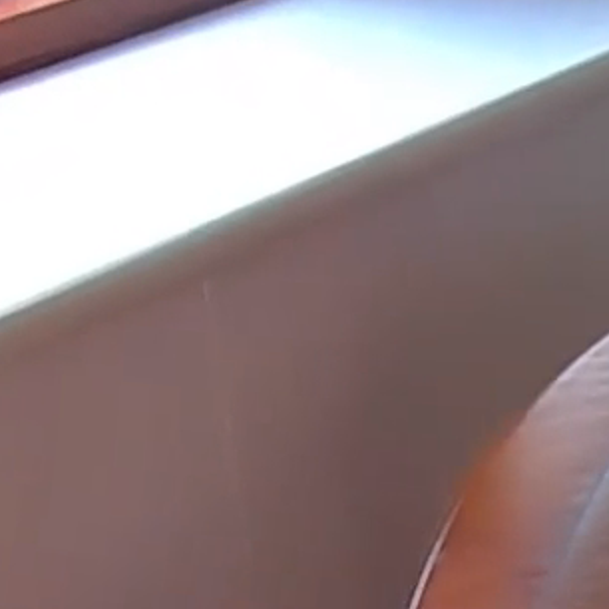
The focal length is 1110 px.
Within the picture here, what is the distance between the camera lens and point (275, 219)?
1.488ft

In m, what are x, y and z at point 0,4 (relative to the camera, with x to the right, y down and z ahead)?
(-0.146, -0.144, 0.524)

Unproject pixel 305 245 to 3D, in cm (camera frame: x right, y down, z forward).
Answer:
(0.0, -2.6, 48.5)

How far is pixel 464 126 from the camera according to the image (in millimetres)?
494

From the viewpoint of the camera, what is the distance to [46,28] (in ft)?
1.79

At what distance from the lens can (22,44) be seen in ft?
1.77

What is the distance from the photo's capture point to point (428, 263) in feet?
1.87

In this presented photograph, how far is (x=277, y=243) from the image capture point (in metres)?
0.47

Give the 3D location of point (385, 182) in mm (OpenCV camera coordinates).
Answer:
(35, -54, 484)

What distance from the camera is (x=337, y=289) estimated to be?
531 mm

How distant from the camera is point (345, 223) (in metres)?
0.49

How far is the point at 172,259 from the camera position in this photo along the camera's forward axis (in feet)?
1.39
